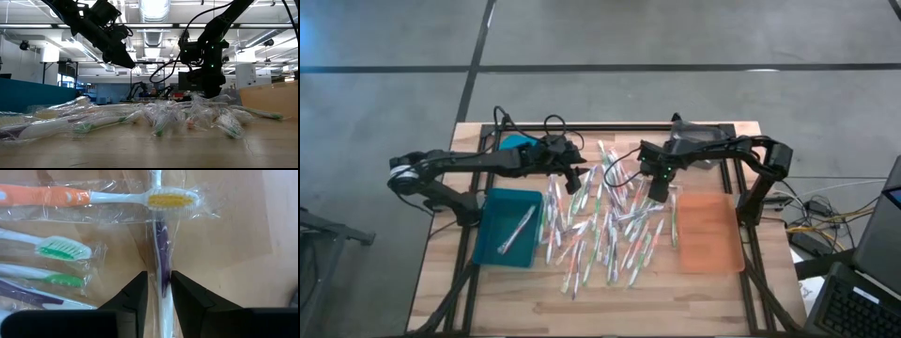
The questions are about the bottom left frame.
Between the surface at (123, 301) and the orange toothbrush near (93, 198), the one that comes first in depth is the surface at (123, 301).
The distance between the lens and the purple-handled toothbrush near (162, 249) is 10.3 cm.
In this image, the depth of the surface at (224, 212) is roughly 10.5 cm.
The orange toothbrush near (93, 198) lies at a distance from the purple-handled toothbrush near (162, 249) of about 5.4 cm.
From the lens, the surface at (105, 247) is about 10.6 cm away.
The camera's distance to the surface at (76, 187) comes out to 9.5 cm.
